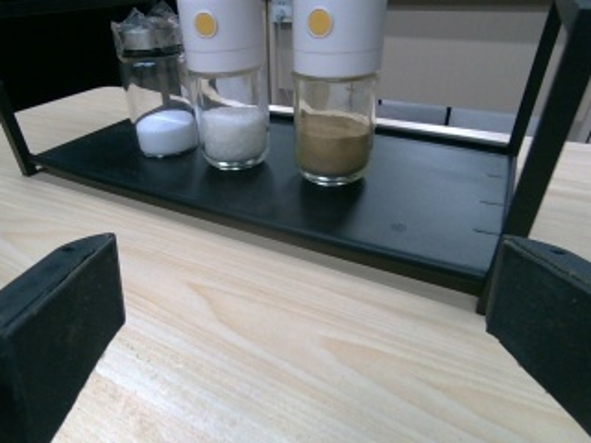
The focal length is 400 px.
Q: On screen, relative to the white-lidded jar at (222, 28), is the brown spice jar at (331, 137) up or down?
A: down
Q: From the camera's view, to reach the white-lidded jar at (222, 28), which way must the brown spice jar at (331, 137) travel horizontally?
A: left
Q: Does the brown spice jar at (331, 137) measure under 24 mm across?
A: nope
